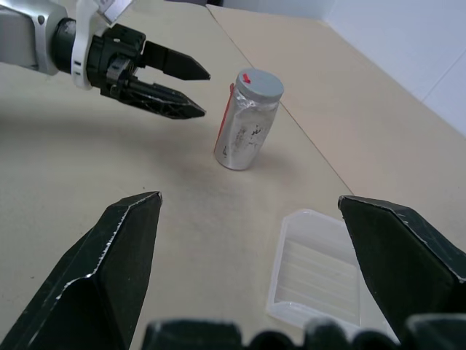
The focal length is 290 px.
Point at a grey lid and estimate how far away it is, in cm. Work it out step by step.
Pixel: (259, 85)
Edges: (237, 78), (281, 93)
Span in pixels = √((281 - 237)² + (93 - 78)²) = 46 px
Physical span ≈ 4.8 cm
Distance = focal length × physical span / span in pixels = 290 × 4.8 / 46 = 30.3 cm
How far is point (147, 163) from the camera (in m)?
0.323
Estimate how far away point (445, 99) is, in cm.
62.6
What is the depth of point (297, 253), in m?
0.291
